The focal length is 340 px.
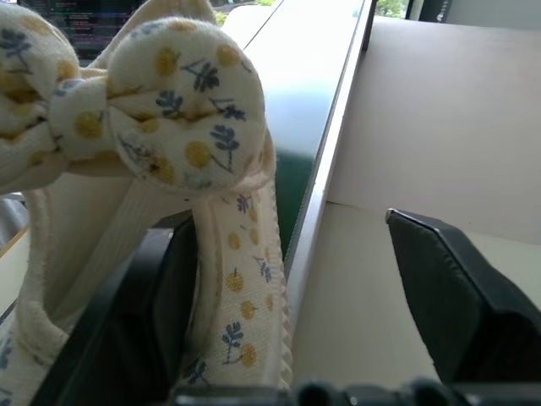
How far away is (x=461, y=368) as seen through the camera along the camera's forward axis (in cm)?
6.6

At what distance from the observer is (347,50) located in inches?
9.73

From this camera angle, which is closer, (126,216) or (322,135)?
(126,216)

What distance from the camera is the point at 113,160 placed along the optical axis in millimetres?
72

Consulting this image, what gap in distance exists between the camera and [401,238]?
0.094m

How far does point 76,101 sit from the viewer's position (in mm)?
69

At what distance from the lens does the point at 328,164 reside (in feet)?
0.516

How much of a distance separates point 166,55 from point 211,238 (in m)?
0.046

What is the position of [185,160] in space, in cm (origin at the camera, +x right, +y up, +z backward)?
(-1.7, 0.9, -6.8)

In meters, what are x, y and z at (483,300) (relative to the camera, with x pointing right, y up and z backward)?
(0.039, -0.018, -0.061)

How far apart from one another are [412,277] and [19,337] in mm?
99

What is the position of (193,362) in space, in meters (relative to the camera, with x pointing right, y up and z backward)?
(-0.019, -0.038, -0.080)

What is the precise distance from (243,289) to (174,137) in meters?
0.044

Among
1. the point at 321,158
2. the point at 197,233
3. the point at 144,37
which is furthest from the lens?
the point at 321,158

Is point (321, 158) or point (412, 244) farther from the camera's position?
point (321, 158)

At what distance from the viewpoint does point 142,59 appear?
6.6 centimetres

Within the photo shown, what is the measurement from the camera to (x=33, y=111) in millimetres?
69

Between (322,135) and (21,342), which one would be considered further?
(322,135)

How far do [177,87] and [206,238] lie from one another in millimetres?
40

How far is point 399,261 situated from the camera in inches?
3.73

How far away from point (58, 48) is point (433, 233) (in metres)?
0.095

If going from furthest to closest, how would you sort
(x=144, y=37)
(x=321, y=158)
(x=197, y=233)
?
(x=321, y=158), (x=197, y=233), (x=144, y=37)
